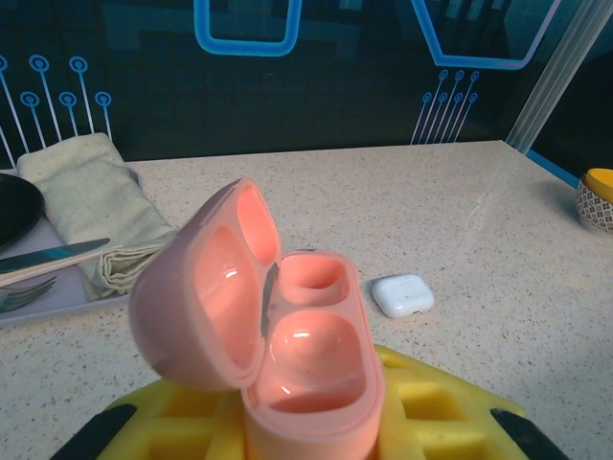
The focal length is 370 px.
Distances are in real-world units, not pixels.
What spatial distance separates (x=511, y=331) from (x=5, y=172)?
597 mm

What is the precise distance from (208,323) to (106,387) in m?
0.279

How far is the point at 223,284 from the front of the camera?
0.203 feet

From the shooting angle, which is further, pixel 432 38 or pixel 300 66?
pixel 432 38

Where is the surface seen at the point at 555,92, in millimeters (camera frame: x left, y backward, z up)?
(-481, -714, 265)

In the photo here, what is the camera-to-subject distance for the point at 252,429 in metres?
0.054

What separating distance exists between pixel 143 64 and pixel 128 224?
0.203 m

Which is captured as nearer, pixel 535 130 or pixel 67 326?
pixel 67 326

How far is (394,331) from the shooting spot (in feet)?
1.169

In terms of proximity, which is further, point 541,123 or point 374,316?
point 541,123

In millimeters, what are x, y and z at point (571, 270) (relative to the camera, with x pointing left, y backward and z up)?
(-340, -474, -53)

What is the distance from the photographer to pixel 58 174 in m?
0.412

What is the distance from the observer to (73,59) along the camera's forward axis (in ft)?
1.345

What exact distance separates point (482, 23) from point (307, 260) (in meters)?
0.666

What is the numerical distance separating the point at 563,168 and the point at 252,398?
874 mm

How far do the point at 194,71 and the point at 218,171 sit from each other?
0.130 metres

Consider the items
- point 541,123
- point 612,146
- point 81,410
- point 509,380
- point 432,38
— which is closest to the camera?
point 81,410

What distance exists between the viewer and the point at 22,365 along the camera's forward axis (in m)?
0.276

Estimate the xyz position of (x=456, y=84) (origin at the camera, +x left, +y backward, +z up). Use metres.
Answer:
(-0.264, -0.653, 0.255)

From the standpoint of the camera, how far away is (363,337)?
6.6 centimetres

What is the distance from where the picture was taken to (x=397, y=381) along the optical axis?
0.068 m

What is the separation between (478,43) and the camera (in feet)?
2.021

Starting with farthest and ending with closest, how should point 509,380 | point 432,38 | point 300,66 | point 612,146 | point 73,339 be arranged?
point 612,146 > point 432,38 > point 300,66 > point 509,380 > point 73,339
